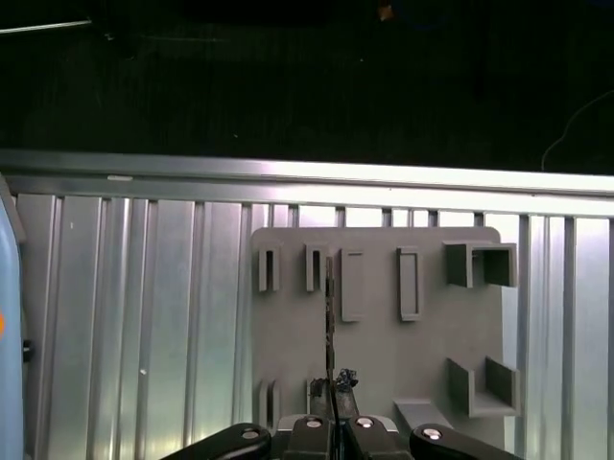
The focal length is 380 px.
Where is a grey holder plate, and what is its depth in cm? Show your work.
Pixel: (418, 302)
Edges: (253, 337), (501, 336)
Size in pixels = sqrt((501 - 253)^2 + (337 - 336)^2) = 248 px
Real size: about 20.4 cm
Distance = focal length * real size / size in pixels = 380 * 20.4 / 248 = 31.3 cm
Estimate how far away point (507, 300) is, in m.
0.320
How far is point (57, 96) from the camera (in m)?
1.100
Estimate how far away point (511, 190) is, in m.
0.327
